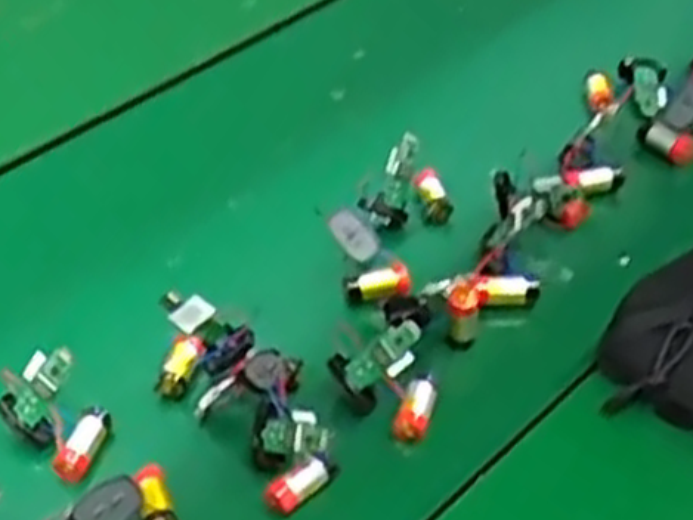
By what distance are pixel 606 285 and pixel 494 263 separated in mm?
95

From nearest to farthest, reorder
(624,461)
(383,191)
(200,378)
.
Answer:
(624,461) → (200,378) → (383,191)

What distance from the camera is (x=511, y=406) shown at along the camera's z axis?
618 mm

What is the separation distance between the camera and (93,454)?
0.532 meters

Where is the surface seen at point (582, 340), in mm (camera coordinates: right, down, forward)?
(146, 50, 679)

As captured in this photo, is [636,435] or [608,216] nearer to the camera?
[636,435]

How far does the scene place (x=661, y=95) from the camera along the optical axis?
772 mm

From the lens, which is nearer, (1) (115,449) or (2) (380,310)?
(1) (115,449)

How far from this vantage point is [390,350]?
1.776 ft

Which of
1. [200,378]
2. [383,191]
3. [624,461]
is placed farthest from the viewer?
[383,191]

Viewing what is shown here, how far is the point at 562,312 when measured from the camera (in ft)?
2.223

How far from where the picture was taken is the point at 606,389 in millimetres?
560

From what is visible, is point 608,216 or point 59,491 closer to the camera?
point 59,491

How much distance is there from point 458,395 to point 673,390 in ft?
0.377

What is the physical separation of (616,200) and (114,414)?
35.2cm

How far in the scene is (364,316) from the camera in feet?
2.025

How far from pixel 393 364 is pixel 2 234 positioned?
31.4 cm

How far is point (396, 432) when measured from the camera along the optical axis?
21.21 inches

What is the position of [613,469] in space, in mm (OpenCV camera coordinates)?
(125, 98, 515)

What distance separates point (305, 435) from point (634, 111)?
0.410 m

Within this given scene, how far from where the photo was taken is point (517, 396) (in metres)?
0.624

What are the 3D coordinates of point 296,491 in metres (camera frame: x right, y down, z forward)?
(-0.023, 0.108, 0.506)
